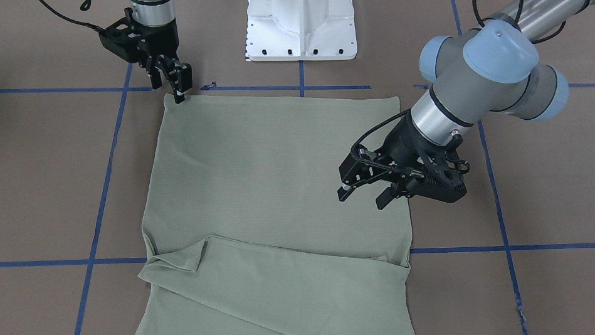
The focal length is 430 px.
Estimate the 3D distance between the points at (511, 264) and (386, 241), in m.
0.247
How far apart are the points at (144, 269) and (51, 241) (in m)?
0.199
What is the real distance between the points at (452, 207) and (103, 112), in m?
0.780
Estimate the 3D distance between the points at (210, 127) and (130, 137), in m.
0.169
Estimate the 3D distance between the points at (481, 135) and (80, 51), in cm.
94.8
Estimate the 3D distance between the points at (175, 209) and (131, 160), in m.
0.154
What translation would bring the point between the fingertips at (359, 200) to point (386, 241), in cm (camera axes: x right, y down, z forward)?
6.1, 8.2, 14.3
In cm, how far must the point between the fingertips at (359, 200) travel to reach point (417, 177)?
18.7
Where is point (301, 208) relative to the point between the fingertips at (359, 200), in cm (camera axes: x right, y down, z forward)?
-10.8, 1.7, 16.8
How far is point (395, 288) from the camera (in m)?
0.786
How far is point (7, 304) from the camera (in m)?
0.774
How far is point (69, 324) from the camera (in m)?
0.762
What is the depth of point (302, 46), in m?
1.004
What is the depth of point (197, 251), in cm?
80.7
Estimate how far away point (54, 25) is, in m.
1.041
